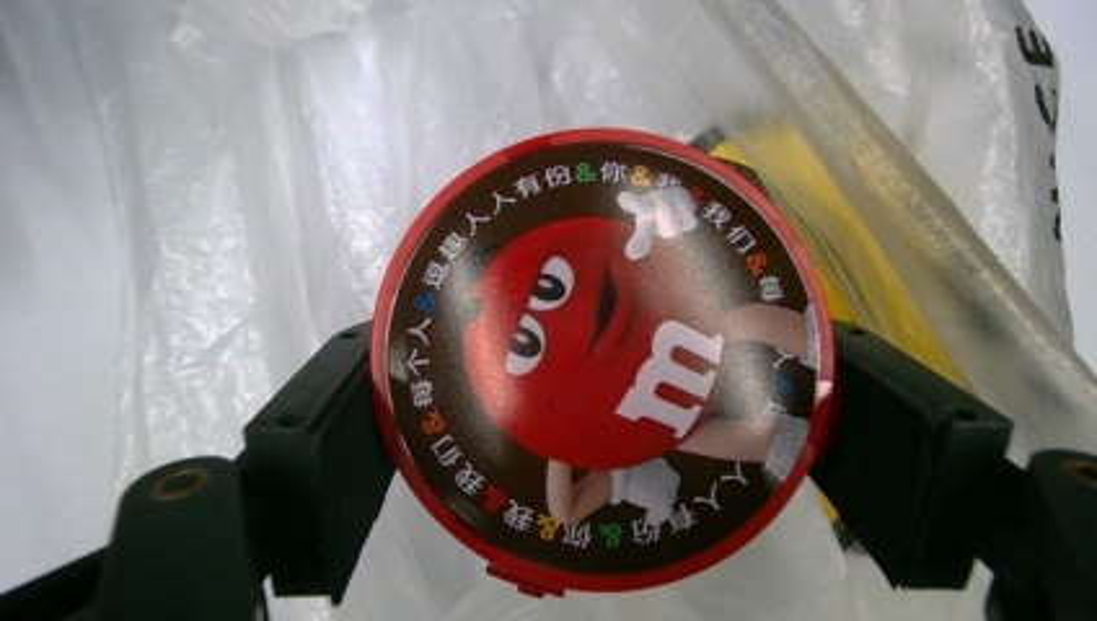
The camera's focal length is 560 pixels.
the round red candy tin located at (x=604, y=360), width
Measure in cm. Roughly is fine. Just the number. 6
